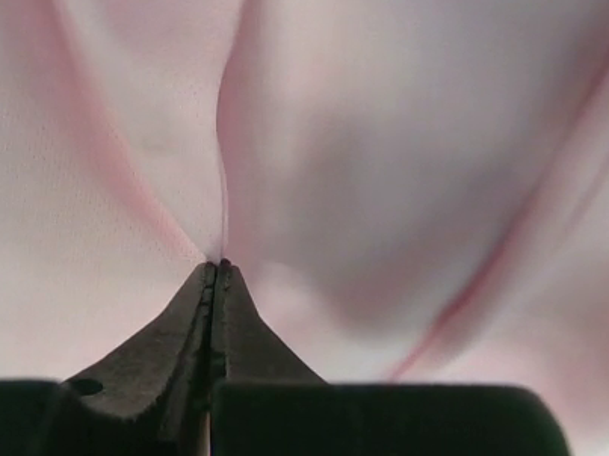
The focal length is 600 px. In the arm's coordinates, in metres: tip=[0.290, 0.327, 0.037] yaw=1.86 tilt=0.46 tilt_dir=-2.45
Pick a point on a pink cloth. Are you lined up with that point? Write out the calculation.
Pink cloth: at (399, 79)
Spot straight below the gripper: (231, 247)
Error right in the image ~ 0.040 m
Error up in the image ~ 0.048 m
Image right, in the arm's axes = (cos(yaw), sin(yaw)) = (cos(1.86), sin(1.86)) = (-0.285, 0.958)
Image up, in the arm's axes = (-sin(yaw), cos(yaw)) = (-0.958, -0.285)
Move = error right * image right + error up * image up = 0.040 * (-0.285, 0.958) + 0.048 * (-0.958, -0.285) = (-0.057, 0.025) m
Target = tip + move = (0.290, 0.327) + (-0.057, 0.025) = (0.233, 0.352) m
Length of the move = sqrt((-0.057)**2 + 0.025**2) = 0.062 m
Lined up (within 0.02 m)? 0.062 >= 0.02, so no
